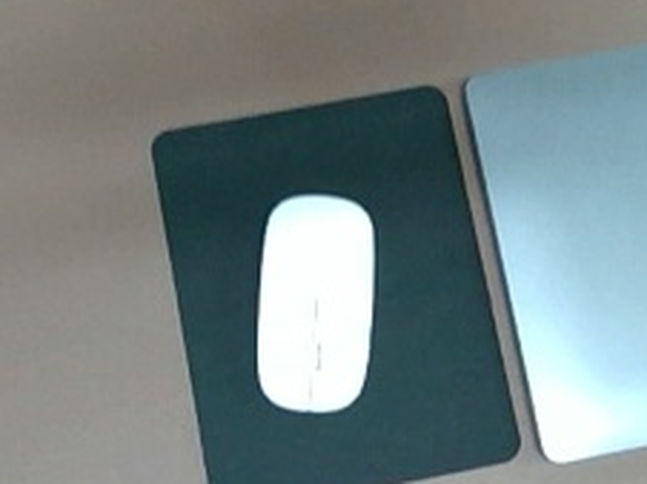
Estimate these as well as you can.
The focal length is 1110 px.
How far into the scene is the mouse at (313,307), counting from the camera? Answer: Roughly 584 mm.
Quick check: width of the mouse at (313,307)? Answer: Something like 60 mm.
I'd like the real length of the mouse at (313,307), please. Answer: It comes to about 115 mm.
